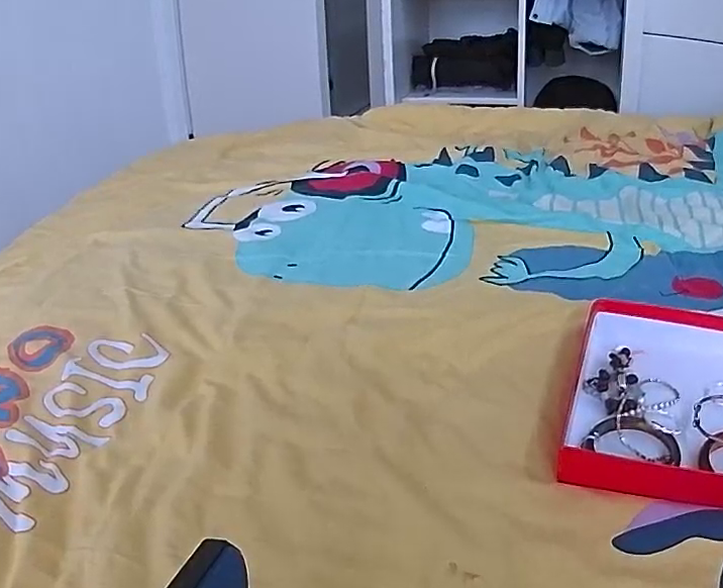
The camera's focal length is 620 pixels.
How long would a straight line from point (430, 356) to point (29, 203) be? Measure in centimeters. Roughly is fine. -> Just about 189 centimeters.
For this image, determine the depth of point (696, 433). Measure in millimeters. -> About 440 millimeters from the camera.
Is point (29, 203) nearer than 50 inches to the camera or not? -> Nope
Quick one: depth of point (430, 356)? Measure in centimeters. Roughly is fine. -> About 58 centimeters.
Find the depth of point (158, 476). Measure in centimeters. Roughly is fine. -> Somewhere near 48 centimeters.
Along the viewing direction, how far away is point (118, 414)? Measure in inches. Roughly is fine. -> About 22 inches.
